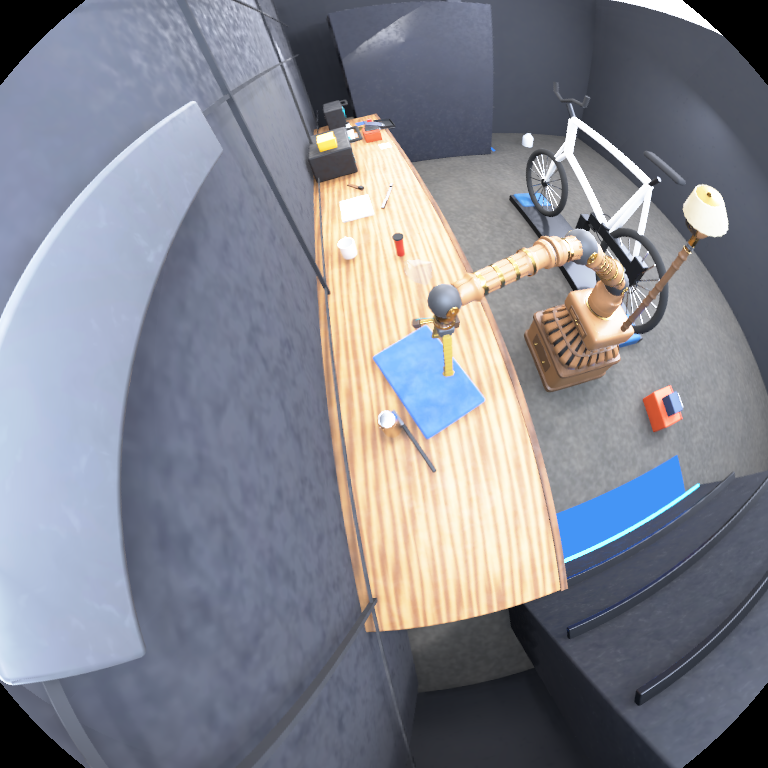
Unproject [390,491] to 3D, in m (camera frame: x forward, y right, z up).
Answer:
(1.040, 0.024, -0.399)

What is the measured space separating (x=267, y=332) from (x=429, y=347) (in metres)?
0.672

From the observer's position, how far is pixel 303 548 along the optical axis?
0.652 m

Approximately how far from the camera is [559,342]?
1635 millimetres

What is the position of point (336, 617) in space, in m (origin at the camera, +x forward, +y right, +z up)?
(0.672, -0.142, -0.696)

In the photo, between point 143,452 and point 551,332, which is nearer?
point 143,452

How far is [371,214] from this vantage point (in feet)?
5.289

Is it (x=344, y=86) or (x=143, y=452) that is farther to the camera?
(x=344, y=86)

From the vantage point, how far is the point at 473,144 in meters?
3.077

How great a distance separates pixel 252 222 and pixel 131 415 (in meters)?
0.732

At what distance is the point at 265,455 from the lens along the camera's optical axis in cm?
61.7

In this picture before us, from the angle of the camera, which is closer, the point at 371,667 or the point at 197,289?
the point at 197,289

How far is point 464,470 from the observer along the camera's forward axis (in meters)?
1.022

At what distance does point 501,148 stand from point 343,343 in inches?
177.85

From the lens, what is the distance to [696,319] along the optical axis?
184.4 centimetres

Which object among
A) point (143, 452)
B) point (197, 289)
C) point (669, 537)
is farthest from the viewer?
point (669, 537)

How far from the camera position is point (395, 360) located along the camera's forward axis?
1.205 metres

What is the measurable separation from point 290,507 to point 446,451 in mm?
617

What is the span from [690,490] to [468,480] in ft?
7.391

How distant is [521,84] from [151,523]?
20.059 ft

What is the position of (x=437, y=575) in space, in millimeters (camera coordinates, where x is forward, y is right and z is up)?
(895, 194, -694)

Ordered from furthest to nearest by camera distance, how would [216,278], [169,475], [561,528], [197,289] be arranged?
[561,528]
[216,278]
[197,289]
[169,475]

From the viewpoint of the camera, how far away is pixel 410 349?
3.978ft
